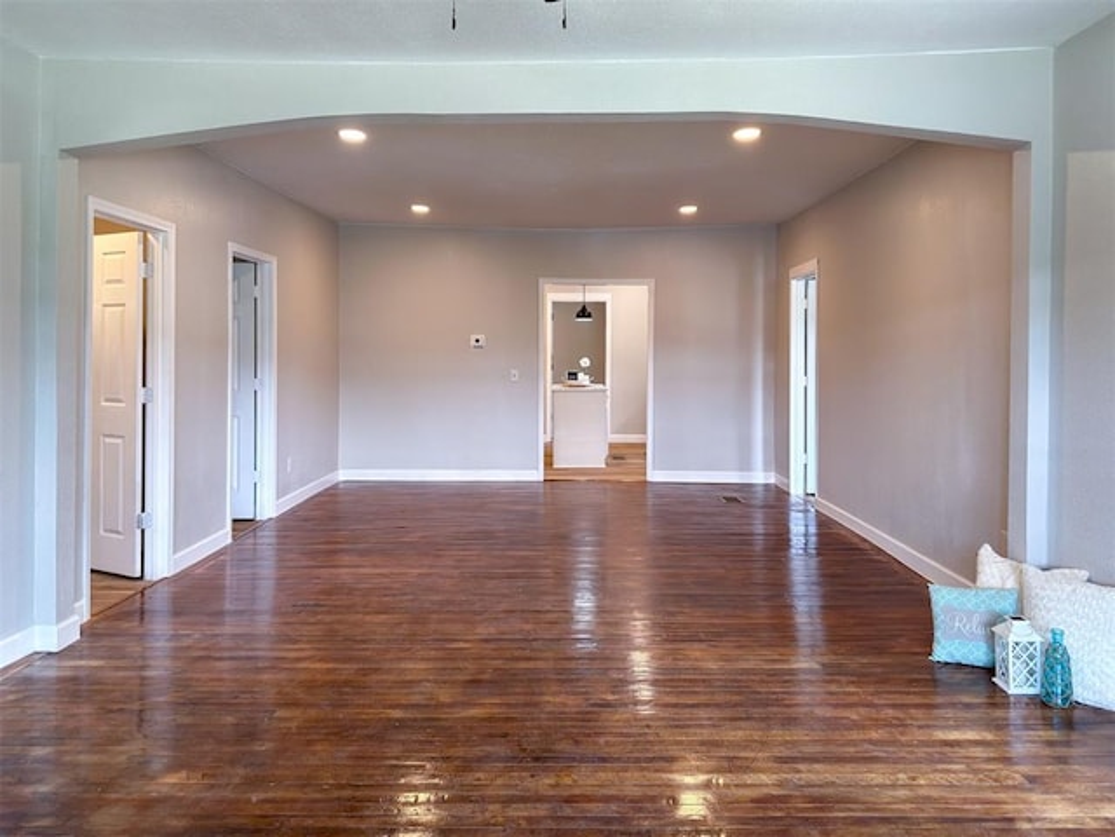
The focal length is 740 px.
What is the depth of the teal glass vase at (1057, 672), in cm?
273.6
